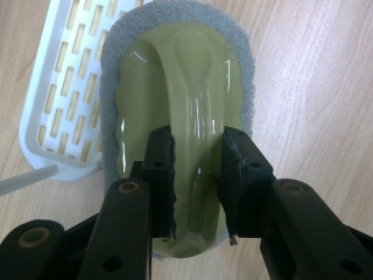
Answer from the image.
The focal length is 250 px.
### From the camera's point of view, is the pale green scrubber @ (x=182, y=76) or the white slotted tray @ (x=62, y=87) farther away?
The white slotted tray.

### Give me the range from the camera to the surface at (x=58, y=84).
7.1 inches.

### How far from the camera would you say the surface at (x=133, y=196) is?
2.7 inches.

